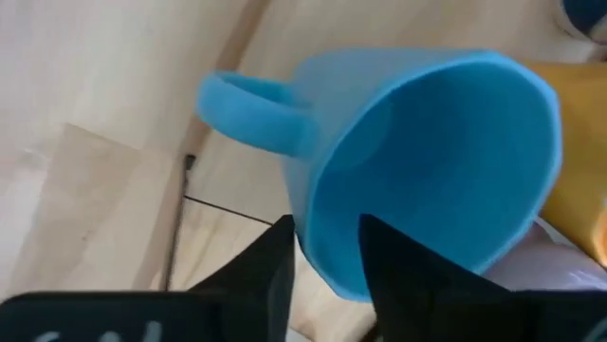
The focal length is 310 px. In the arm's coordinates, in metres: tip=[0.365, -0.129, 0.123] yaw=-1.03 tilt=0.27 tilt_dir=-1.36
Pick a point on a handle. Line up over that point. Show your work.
Handle: at (245, 104)
Where the gripper would land: (271, 124)
Error right in the image ≈ -0.026 m
Error up in the image ≈ 0.042 m
Image right, in the arm's axes = (cos(yaw), sin(yaw)) = (cos(-1.03), sin(-1.03)) = (0.515, -0.857)
Image up, in the arm's axes = (-sin(yaw), cos(yaw)) = (0.857, 0.515)
Move = error right × image right + error up × image up = -0.026 × (0.515, -0.857) + 0.042 × (0.857, 0.515) = (0.023, 0.044) m
New position = tip + move = (0.365, -0.129) + (0.023, 0.044) = (0.388, -0.085) m
Length of the move = √(0.023² + 0.044²) = 0.050 m
Lined up to begin with (within 0.02 m)? 0.050 ≥ 0.02, so no
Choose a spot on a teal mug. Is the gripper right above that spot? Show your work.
Teal mug: at (412, 132)
Where the gripper would land: (271, 124)
Error right in the image ≈ 0.060 m
Error up in the image ≈ 0.014 m (measured parallel to the ground, though from here the point appears below the landing spot)
Image right, in the arm's axes = (cos(yaw), sin(yaw)) = (cos(-1.03), sin(-1.03)) = (0.515, -0.857)
Image up, in the arm's axes = (-sin(yaw), cos(yaw)) = (0.857, 0.515)
Move = error right × image right + error up × image up = 0.060 × (0.515, -0.857) + 0.014 × (0.857, 0.515) = (0.043, -0.044) m
New position = tip + move = (0.365, -0.129) + (0.043, -0.044) = (0.408, -0.173) m
Length of the move = √(0.043² + (-0.044)²) = 0.062 m
Lined up (within 0.02 m)? 0.062 ≥ 0.02, so no
